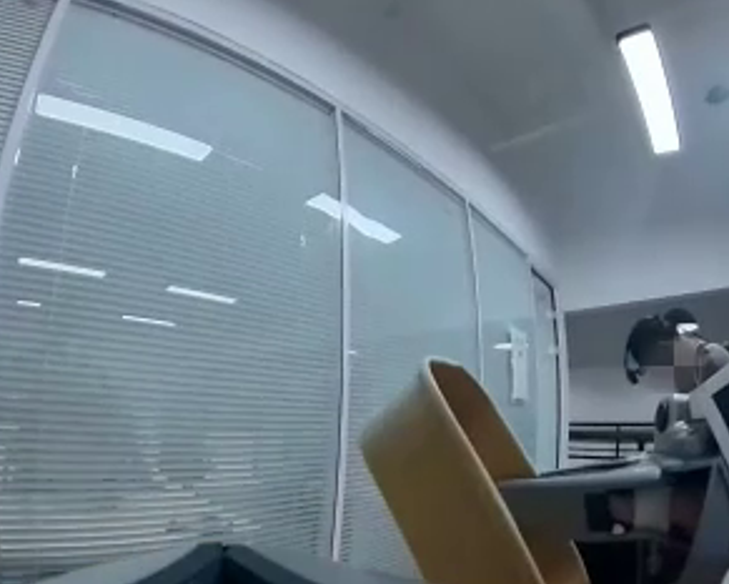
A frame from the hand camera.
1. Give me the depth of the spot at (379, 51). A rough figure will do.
218 cm.
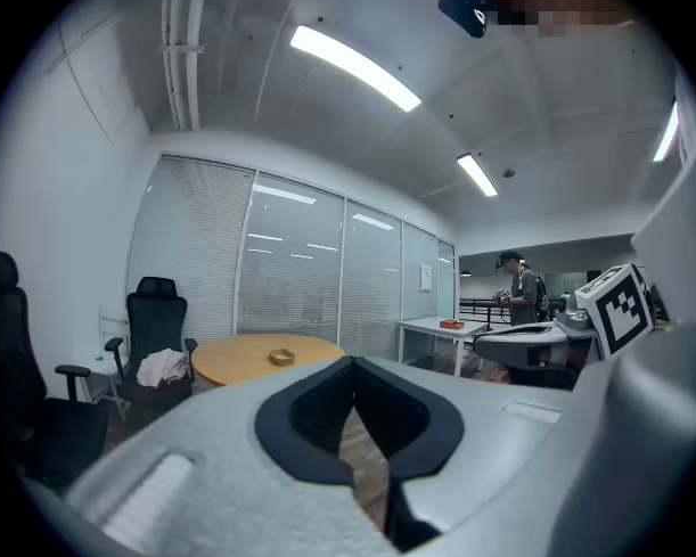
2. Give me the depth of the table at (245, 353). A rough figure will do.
95 cm.
